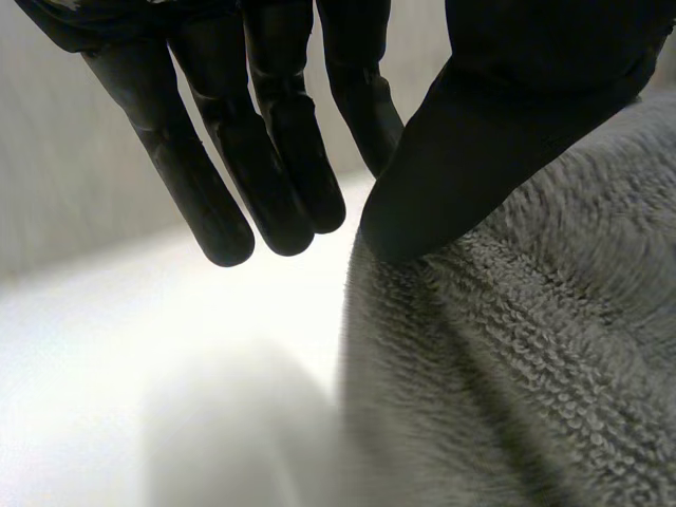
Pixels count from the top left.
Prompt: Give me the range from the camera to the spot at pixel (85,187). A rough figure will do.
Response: 0.55m

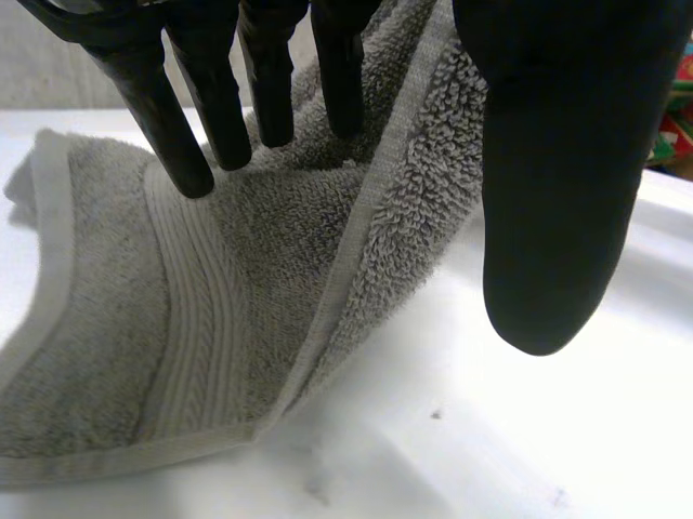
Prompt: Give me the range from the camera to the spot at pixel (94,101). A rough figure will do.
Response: 0.62m

